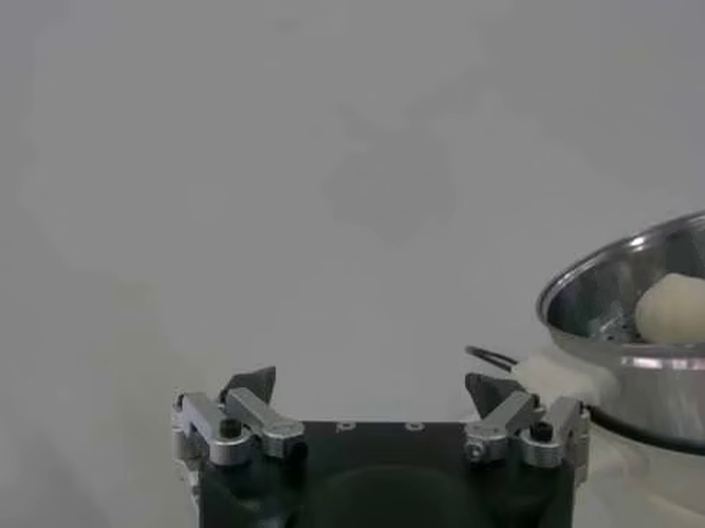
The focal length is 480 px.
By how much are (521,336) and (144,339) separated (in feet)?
1.815

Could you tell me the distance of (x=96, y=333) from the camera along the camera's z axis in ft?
2.177

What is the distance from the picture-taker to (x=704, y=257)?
470 mm

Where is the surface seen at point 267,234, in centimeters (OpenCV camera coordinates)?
(-12.2, -4.2, 68.0)

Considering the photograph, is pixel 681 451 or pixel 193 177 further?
pixel 193 177

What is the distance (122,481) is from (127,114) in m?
0.524

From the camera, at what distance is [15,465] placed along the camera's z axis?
0.650m

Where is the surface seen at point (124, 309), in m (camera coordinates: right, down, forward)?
(-0.326, 0.064, 0.666)

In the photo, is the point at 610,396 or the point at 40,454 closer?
the point at 610,396

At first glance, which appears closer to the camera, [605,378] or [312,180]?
[605,378]

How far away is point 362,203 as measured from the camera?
0.686 m

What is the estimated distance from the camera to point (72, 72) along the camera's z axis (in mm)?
662

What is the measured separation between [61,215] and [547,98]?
72.0 cm

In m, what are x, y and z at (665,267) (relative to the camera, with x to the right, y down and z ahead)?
(0.317, 0.004, 0.482)

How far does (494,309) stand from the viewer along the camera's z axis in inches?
27.75

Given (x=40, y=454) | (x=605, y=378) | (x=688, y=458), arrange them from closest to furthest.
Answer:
(x=688, y=458), (x=605, y=378), (x=40, y=454)

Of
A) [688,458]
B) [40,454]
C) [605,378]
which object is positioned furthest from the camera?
[40,454]

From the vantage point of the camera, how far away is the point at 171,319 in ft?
2.206

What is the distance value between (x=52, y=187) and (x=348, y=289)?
0.442 meters

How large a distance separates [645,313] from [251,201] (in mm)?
496

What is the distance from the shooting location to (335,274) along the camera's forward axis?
0.688m

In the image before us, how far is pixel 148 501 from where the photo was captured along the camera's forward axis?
26.30 inches

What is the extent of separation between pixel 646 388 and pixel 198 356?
558mm
